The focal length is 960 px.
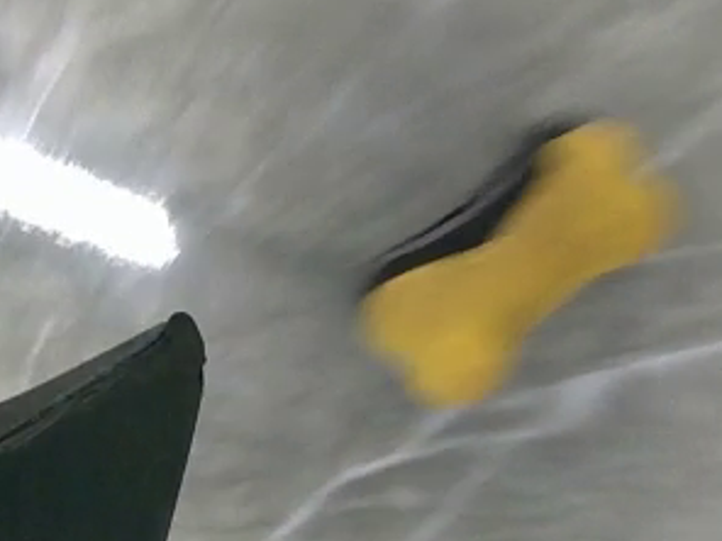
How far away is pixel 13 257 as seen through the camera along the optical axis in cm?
23.3

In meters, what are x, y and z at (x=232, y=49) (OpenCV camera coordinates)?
(-0.028, -0.050, 0.220)

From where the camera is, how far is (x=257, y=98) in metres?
0.224

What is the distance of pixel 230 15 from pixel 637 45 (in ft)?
0.314

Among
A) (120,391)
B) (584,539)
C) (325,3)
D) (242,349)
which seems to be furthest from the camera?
(584,539)

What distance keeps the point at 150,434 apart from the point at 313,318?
4.18 inches

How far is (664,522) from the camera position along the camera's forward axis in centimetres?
26.5

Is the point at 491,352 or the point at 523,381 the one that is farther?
the point at 523,381

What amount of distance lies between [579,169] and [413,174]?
4.1 centimetres

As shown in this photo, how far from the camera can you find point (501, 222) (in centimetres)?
23.2

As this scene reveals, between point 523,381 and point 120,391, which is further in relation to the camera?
point 523,381

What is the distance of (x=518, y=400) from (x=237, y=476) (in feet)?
0.244

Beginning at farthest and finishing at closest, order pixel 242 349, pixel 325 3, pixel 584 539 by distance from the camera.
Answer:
pixel 584 539, pixel 242 349, pixel 325 3

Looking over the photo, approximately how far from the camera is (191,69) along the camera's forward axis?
221 millimetres

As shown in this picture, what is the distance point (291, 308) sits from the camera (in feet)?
0.787

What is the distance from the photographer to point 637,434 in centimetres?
25.6

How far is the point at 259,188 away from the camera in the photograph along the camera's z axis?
23.0cm

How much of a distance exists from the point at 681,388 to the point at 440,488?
0.071 meters

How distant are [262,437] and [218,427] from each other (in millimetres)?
11

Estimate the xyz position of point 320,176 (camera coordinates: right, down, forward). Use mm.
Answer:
(-9, -22, 230)

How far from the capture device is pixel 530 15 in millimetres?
220

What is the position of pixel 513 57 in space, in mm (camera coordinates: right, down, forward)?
(36, -51, 223)

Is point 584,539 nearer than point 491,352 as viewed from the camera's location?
No
